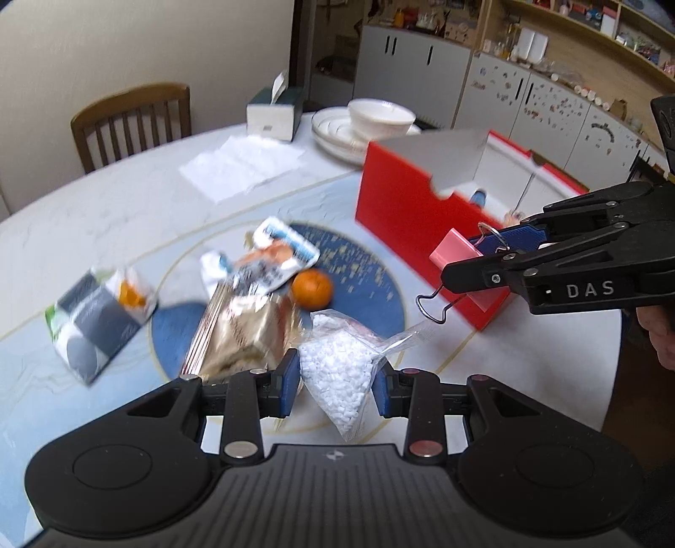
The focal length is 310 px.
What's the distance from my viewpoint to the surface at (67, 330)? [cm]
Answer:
approx. 19.3 centimeters
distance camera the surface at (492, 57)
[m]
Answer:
approx. 1.411 meters
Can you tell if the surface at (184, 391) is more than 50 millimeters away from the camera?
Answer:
yes
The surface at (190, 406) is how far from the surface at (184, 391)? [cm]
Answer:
approx. 0.9 centimeters
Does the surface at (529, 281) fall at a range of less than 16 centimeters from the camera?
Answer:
yes
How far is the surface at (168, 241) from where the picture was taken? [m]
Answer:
approx. 0.334 meters
